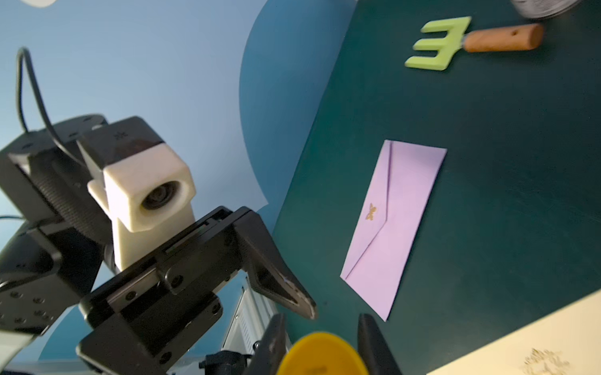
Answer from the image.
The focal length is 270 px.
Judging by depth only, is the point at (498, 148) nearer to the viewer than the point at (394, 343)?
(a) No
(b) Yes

b

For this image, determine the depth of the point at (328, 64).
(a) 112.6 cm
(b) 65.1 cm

b

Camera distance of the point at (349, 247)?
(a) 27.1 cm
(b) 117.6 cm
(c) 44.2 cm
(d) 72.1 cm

c

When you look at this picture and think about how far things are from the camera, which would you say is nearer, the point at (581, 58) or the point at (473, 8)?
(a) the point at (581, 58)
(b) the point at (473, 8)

a

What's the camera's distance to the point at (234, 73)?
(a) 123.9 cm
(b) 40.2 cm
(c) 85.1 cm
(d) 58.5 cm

d

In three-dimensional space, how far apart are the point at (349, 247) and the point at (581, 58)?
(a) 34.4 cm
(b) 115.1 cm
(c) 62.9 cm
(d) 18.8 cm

a

